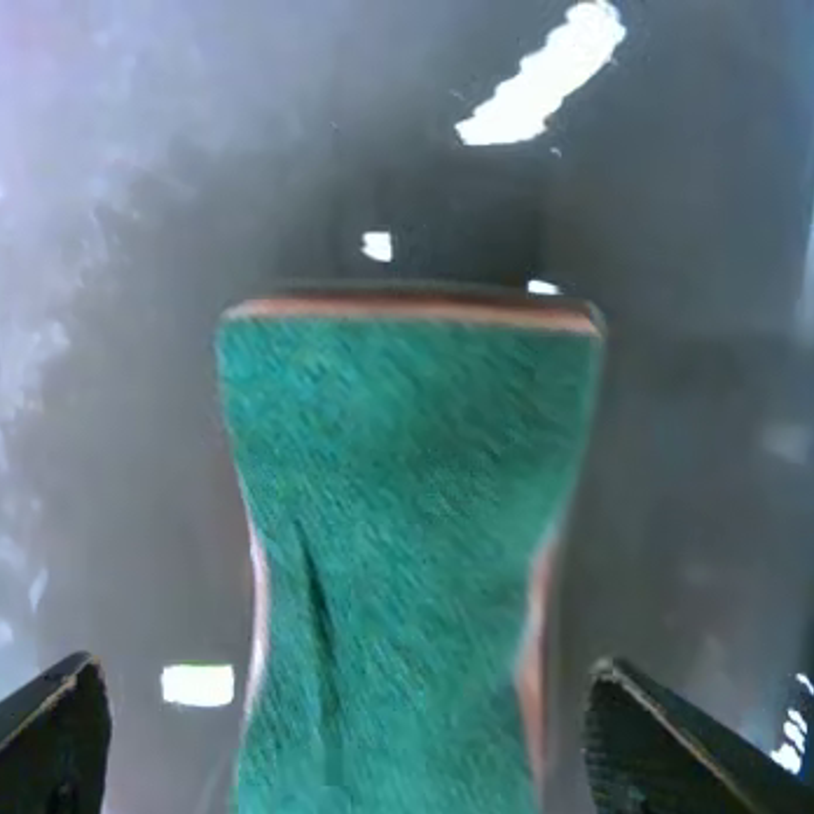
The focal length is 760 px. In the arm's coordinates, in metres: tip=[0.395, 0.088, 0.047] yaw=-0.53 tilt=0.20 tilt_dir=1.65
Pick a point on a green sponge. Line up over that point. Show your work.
Green sponge: at (398, 515)
Spot straight below the gripper: (361, 603)
Gap right in the image ≈ 0.005 m
Gap up in the image ≈ 0.015 m
Image right, in the arm's axes = (cos(yaw), sin(yaw)) = (cos(-0.53), sin(-0.53)) = (0.863, -0.506)
Image up, in the arm's axes = (-sin(yaw), cos(yaw)) = (0.506, 0.863)
Move = gap right × image right + gap up × image up = 0.005 × (0.863, -0.506) + 0.015 × (0.506, 0.863) = (0.012, 0.010) m
Target = tip + move = (0.395, 0.088) + (0.012, 0.010) = (0.407, 0.098) m
Length of the move = √(0.012² + 0.010²) = 0.016 m
Lined up before the move (within 0.02 m)? 0.016 < 0.02, so yes
